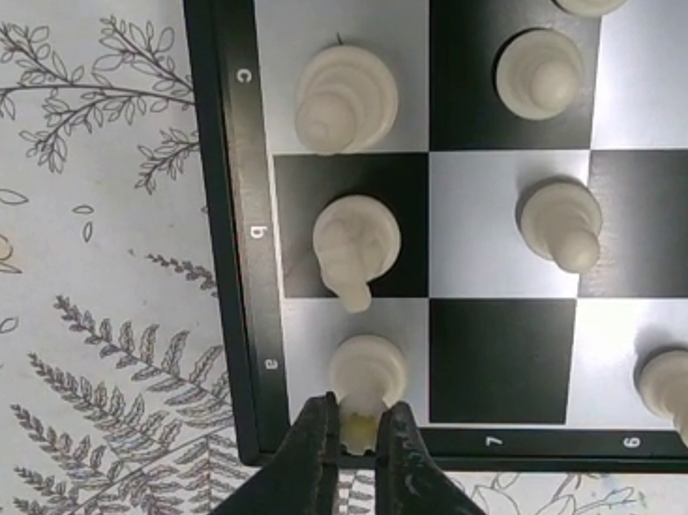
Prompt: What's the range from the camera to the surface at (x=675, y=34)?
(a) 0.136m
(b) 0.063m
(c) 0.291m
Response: (a)

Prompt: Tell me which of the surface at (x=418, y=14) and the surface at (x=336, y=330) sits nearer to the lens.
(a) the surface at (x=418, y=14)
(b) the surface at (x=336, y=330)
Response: (a)

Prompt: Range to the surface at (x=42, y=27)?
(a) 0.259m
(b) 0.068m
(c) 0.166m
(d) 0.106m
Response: (c)

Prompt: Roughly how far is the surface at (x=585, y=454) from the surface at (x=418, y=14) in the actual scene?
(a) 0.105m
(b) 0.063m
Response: (a)

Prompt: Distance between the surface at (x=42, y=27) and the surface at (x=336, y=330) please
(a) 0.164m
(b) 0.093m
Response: (b)

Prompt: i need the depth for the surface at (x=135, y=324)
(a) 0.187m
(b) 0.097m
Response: (a)

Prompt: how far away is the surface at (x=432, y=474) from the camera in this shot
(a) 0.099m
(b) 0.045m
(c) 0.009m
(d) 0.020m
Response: (a)

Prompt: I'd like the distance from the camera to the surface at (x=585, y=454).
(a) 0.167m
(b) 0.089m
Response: (a)

